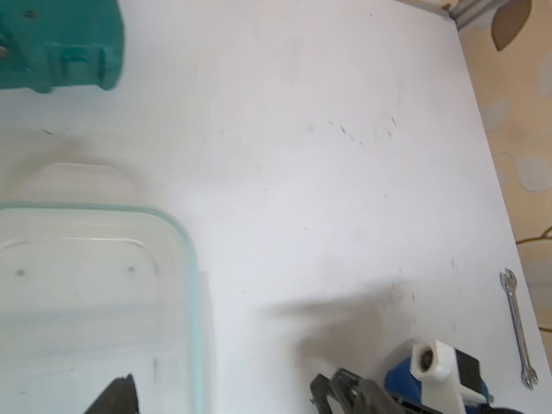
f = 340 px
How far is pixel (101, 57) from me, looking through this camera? 236 mm
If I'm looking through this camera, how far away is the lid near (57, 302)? 227 mm
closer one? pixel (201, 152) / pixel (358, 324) pixel (201, 152)
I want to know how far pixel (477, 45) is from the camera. 664 mm
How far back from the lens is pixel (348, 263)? 379 mm
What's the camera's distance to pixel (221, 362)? 280 mm
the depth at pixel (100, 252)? 249 mm
